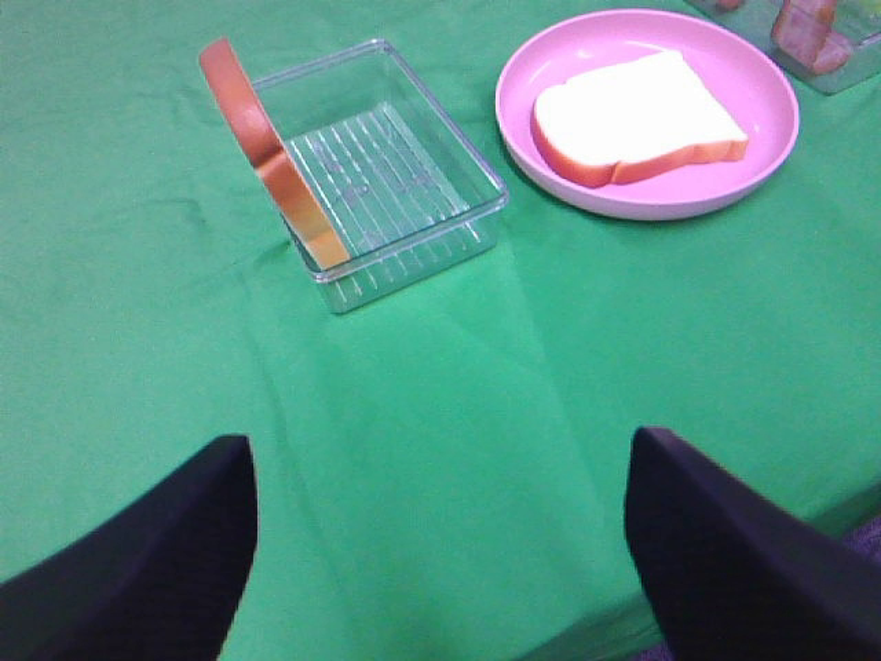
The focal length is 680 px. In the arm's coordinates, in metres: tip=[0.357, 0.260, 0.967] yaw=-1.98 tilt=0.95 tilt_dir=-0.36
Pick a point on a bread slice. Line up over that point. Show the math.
Bread slice: at (628, 123)
Spot straight below the gripper: (456, 648)
Error right in the picture ≈ 0.125 m
Error up in the picture ≈ 0.329 m
Picture right, in the arm's axes = (cos(yaw), sin(yaw)) = (cos(-1.98), sin(-1.98)) = (-0.398, -0.917)
Picture up, in the arm's axes = (-sin(yaw), cos(yaw)) = (0.917, -0.398)
Move = error right × picture right + error up × picture up = 0.125 × (-0.398, -0.917) + 0.329 × (0.917, -0.398) = (0.252, -0.246) m
New position = tip + move = (0.357, 0.260) + (0.252, -0.246) = (0.609, 0.014) m
Distance to move = √(0.252² + (-0.246)²) = 0.352 m
Lined up before the move (within 0.02 m)? 0.352 ≥ 0.02, so no
